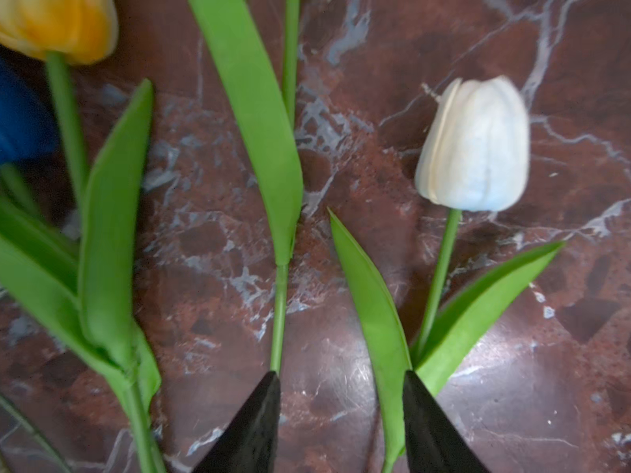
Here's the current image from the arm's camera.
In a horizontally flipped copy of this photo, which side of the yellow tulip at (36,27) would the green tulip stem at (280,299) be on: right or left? left
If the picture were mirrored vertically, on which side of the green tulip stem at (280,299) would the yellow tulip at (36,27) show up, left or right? left
